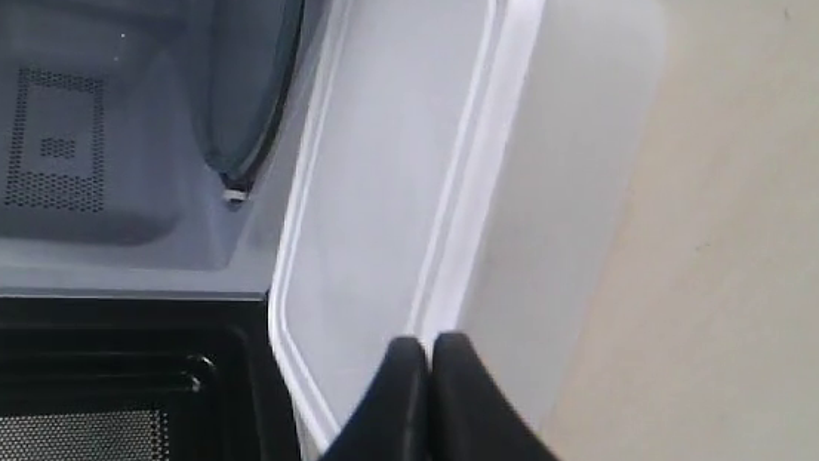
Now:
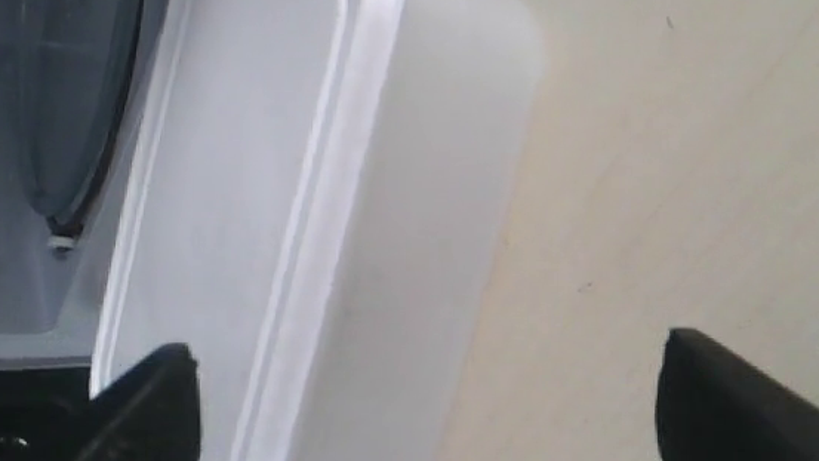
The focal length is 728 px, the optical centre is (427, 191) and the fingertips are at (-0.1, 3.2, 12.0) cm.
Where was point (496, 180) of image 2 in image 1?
[623, 151]
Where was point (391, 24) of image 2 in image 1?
[534, 23]
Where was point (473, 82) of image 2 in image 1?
[603, 66]
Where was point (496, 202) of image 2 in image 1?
[623, 170]
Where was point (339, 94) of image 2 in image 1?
[488, 80]
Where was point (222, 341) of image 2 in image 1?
[384, 285]
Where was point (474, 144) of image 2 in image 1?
[603, 120]
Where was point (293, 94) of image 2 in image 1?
[446, 78]
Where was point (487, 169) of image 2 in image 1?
[615, 142]
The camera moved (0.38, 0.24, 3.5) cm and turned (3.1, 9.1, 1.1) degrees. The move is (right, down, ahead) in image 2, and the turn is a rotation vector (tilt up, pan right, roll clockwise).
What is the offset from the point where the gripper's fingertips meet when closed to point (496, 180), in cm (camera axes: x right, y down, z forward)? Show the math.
Match in image 1: (623, 151)
Lens distortion: small
Without the rotation = (623, 151) rotated by (-3.1, -9.1, -1.1) degrees = (502, 189)
Shift in y = 189 - 180 = 9 px, too small to triangulate
Depth: about 19.9 cm
Right of the camera = (x - centre x) * depth / focal length = (496 - 427) * 19.9 / 728 = 1.9 cm
Down from the camera = (y - centre y) * depth / focal length = (180 - 191) * 19.9 / 728 = -0.3 cm
Offset = (right, down, depth) - fingertips = (1.9, -0.3, 19.9) - (-0.1, 3.2, 12.0) = (2.0, -3.5, 7.9) cm
Between the fingers? no
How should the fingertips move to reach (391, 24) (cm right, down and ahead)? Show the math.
Match in image 1: (534, 23)
Lens distortion: small
Without the rotation = (534, 23) rotated by (-3.1, -9.1, -1.1) degrees = (414, 65)
Shift in y = 65 - 24 = 41 px
Pixels from centre = 65 - 191 = -126 px
Depth = (focal length * move down - pixels from centre * move ahead) / shift = (728 * 0.24 - (-126) * 3.5) / 41 = (174.72 - (-441)) / 41 = 615.72 / 41 = 15.0 cm
Right of the camera = (x - centre x) * depth / focal length = (391 - 427) * 15.0 / 728 = -0.7 cm
Down from the camera = (y - centre y) * depth / focal length = (24 - 191) * 15.0 / 728 = -3.4 cm
Offset = (right, down, depth) - fingertips = (-0.7, -3.4, 15.0) - (-0.1, 3.2, 12.0) = (-0.6, -6.6, 3.0) cm
Between the fingers? no
